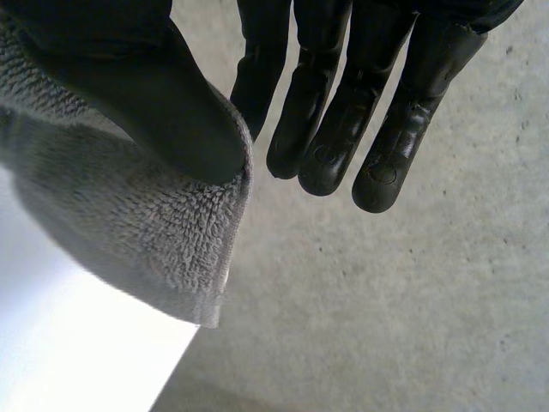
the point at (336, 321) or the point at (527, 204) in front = The point at (527, 204).
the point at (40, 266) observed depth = 13.4 in.
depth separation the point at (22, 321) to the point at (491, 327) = 14.9 in.
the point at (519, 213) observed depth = 24.0 in.
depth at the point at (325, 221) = 27.4 in.
